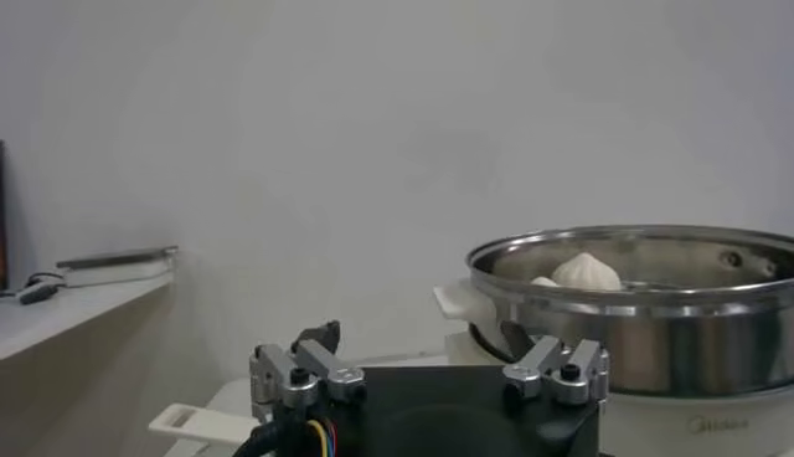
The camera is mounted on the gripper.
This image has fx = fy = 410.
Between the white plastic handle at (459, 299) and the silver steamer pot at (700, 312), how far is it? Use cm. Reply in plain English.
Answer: The actual distance between the silver steamer pot at (700, 312) and the white plastic handle at (459, 299) is close to 17.5 centimeters.
